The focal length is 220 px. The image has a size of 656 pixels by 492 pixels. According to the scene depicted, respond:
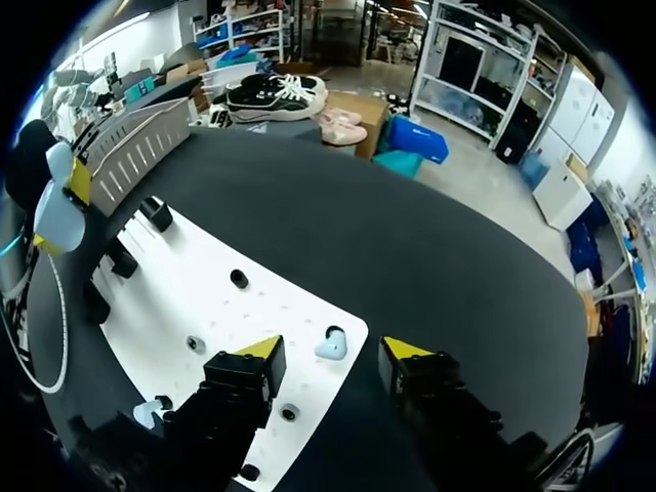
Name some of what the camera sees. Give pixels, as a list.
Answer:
- box [133,144]
- stands [121,258]
- open case [56,220]

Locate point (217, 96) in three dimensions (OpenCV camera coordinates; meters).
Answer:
(-0.381, -0.534, 0.494)

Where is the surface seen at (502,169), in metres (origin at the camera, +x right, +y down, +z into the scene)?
(1.924, -0.993, 1.734)

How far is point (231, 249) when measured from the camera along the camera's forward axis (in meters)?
0.169

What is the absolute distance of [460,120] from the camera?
1.957 metres

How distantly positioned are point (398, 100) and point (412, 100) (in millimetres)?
1443

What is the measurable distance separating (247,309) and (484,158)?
2.653 m

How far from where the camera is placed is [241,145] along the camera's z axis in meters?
0.267

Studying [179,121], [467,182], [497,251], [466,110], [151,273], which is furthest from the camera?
[466,110]

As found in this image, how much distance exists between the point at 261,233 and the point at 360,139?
62.6 centimetres

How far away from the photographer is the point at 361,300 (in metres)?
0.162

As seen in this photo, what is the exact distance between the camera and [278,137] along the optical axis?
27.7 cm

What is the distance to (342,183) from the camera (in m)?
0.227

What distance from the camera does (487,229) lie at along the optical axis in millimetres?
211

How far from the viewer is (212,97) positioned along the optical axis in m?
1.095

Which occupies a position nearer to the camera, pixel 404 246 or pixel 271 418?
pixel 271 418

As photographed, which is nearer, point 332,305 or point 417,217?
point 332,305

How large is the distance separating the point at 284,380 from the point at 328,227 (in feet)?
0.438
